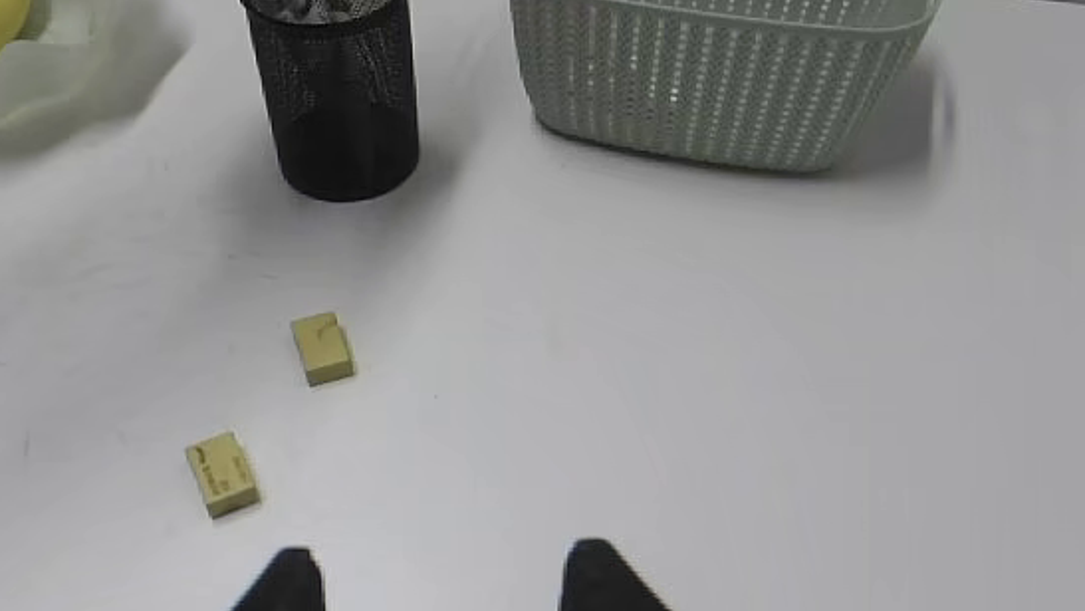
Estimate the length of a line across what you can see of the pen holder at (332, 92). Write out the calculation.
Real size ≈ 7.3 cm
Edges: (264, 93), (415, 84)
Size in pixels = √((415 − 264)² + (93 − 84)²) = 151 px
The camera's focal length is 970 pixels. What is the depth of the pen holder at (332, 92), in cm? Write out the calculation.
Depth = focal length × real size / size in pixels = 970 × 7.3 / 151 = 46.9 cm
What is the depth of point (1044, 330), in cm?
42.5
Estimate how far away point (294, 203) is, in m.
0.499
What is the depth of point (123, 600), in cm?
36.5
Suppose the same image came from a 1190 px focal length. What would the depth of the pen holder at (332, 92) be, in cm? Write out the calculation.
Depth = focal length × real size / size in pixels = 1190 × 7.3 / 151 = 57.5 cm
